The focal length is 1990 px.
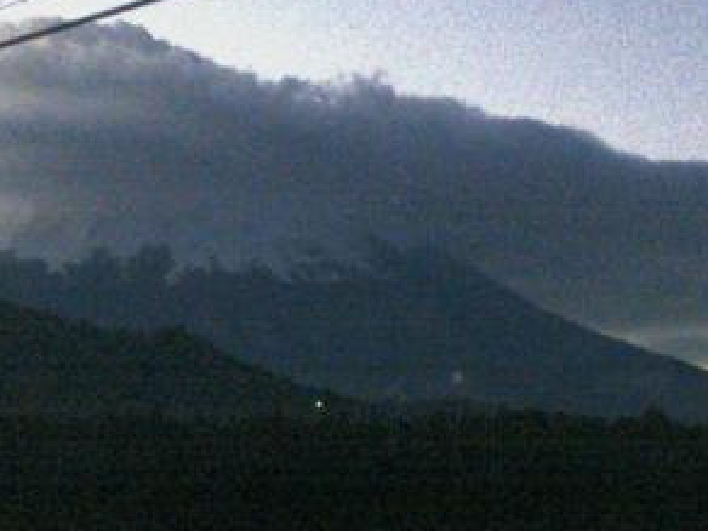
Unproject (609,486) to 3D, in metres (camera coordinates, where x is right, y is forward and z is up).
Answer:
(2.51, 19.42, -2.17)

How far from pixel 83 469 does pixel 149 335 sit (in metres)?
11.5

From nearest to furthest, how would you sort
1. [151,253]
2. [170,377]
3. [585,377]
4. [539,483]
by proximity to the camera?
[539,483]
[170,377]
[585,377]
[151,253]

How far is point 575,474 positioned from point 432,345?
19996 millimetres

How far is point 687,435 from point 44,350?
1397 centimetres

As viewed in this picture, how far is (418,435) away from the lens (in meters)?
19.9

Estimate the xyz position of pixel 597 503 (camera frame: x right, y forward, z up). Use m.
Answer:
(2.39, 19.40, -2.33)

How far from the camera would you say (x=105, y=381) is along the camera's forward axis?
2993 cm

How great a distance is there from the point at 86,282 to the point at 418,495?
38.8 meters

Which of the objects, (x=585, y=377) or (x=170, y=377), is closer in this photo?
(x=170, y=377)

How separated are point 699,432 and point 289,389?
1095 cm

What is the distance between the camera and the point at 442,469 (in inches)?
773

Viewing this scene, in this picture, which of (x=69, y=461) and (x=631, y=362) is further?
(x=631, y=362)

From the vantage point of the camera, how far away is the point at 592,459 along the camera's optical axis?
19541 millimetres

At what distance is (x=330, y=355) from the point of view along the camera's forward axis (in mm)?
39743

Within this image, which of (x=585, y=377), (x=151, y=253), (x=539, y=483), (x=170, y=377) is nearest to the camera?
(x=539, y=483)

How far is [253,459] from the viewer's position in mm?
20115

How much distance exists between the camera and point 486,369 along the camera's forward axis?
3619 cm

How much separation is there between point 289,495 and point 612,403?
48.6 feet

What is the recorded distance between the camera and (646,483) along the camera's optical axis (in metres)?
19.4

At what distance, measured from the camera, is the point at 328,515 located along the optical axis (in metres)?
19.7

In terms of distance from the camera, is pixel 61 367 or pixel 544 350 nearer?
pixel 61 367

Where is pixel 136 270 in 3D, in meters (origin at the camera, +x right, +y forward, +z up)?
(-6.21, 57.17, -0.14)
